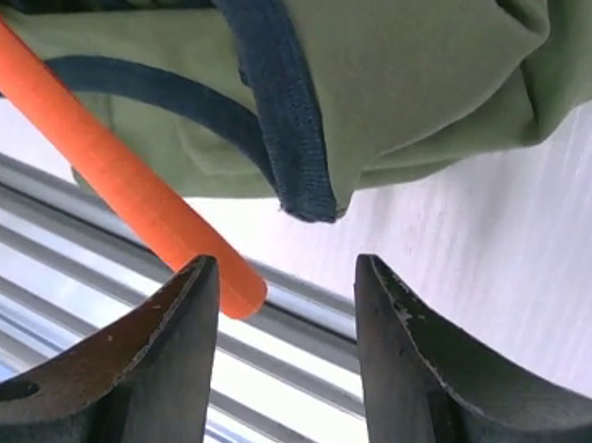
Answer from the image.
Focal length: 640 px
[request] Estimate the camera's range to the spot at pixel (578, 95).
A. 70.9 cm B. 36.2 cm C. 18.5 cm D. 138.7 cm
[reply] C.
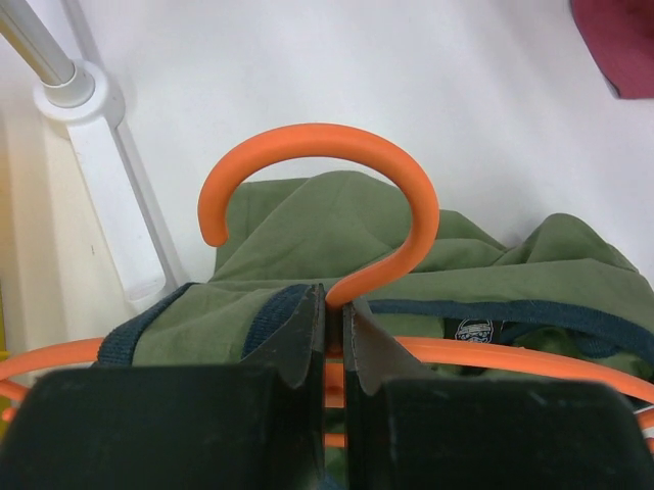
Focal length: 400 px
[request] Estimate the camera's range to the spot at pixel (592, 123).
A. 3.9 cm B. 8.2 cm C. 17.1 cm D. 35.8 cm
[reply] D.
